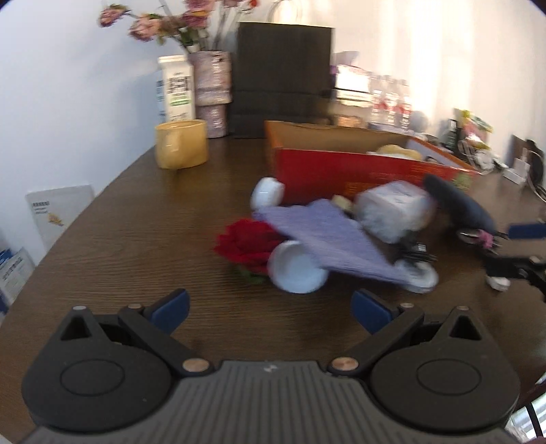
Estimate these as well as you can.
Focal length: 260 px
- For the surface at [465, 183] and the surface at [352, 329], which is farther from the camera?
= surface at [465, 183]
- For the surface at [205, 346] and the surface at [404, 313], which is farther from the camera?
= surface at [205, 346]
- For the surface at [349, 177] and the surface at [153, 239], which is farther from the camera?
= surface at [349, 177]
- Compute the depth of the surface at [386, 273] in camera coordinates. Give it in centimeters.
= 17.8
- I want to know how far the surface at [465, 183] is from the surface at [205, 346]. Give it in centimeters.
= 40.7
- What distance separates the surface at [352, 329] from the surface at [349, 177] in centimeters?
= 19.2
